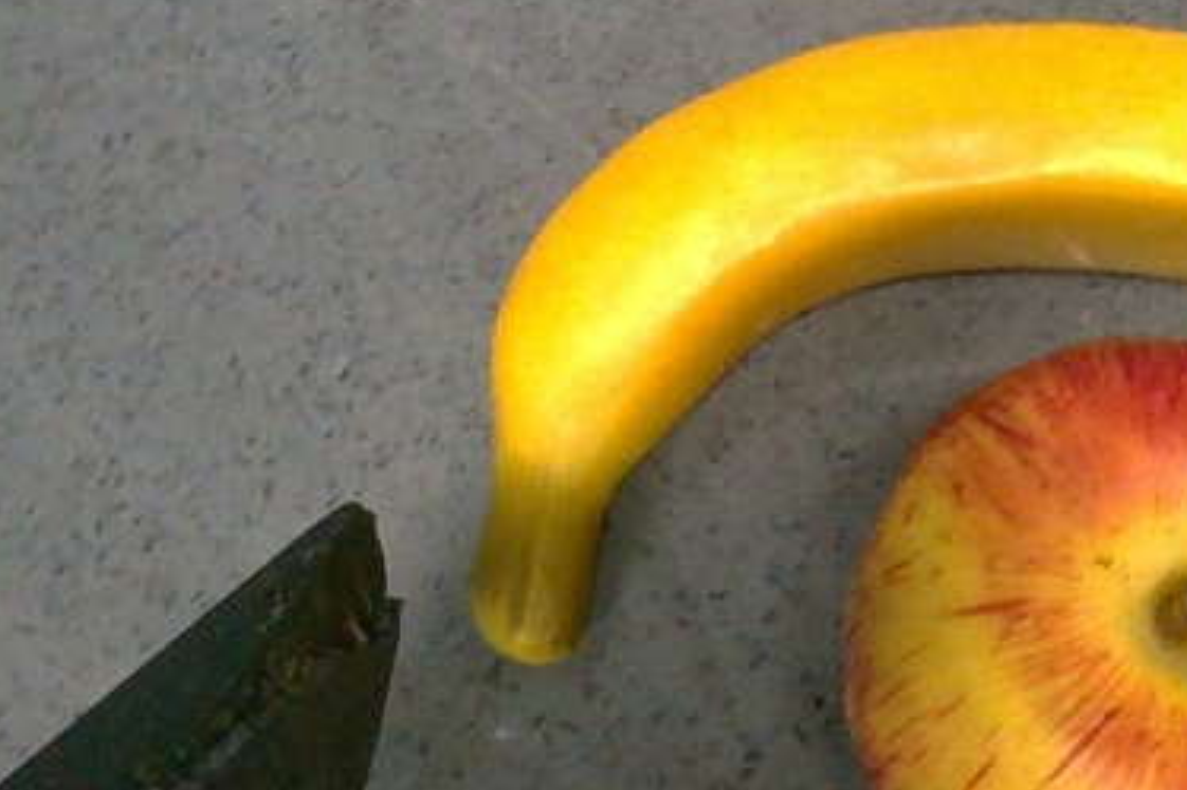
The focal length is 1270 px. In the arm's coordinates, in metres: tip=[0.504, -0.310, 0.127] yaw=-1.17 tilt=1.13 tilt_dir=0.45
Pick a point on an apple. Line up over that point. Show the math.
Apple: pixel (1156, 664)
Where the gripper would land: (897, 624)
Error right in the image ~ 0.025 m
Error up in the image ~ -0.004 m
Image right, in the arm's axes = (cos(yaw), sin(yaw)) = (cos(-1.17), sin(-1.17)) = (0.390, -0.921)
Image up, in the arm's axes = (-sin(yaw), cos(yaw)) = (0.921, 0.390)
Move = error right * image right + error up * image up = 0.025 * (0.390, -0.921) + (-0.004) * (0.921, 0.390) = (0.006, -0.025) m
Target = tip + move = (0.504, -0.310) + (0.006, -0.025) = (0.510, -0.335) m
Distance to move = sqrt(0.006**2 + (-0.025)**2) = 0.026 m
Lined up to begin with (within 0.02 m)? 0.026 >= 0.02, so no
